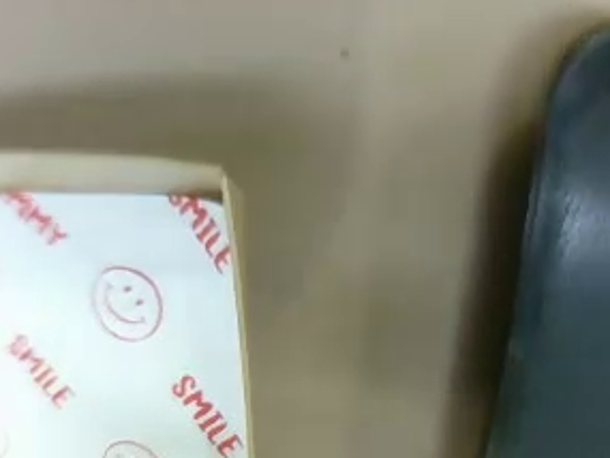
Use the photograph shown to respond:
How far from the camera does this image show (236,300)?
15.4 centimetres

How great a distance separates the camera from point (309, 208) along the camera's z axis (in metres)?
0.24

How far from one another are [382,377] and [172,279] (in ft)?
0.38

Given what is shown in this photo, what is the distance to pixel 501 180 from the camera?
9.37 inches

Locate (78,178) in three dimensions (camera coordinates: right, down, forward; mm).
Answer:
(-46, -11, 153)

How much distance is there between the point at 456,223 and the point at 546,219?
2.8 centimetres

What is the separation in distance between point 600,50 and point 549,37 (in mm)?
29

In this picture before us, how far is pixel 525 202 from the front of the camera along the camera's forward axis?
240 millimetres

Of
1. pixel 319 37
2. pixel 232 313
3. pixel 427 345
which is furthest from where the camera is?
pixel 427 345

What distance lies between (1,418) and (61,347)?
0.089ft

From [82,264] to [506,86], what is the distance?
0.464 ft

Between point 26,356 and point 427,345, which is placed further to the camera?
point 427,345

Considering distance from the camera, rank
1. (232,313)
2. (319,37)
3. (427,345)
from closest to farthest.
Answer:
(232,313) → (319,37) → (427,345)

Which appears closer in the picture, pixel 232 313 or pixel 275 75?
pixel 232 313

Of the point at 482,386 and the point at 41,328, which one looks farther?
the point at 482,386

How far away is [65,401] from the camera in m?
0.16

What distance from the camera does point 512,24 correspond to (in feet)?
0.75

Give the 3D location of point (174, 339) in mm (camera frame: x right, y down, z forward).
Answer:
(-27, 22, 157)

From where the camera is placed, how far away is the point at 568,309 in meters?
0.24

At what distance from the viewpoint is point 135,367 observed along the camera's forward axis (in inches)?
6.28

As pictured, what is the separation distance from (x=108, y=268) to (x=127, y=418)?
0.112 feet

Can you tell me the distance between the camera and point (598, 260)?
0.783 ft

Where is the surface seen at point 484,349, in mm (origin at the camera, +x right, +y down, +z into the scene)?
(60, 39, 249)
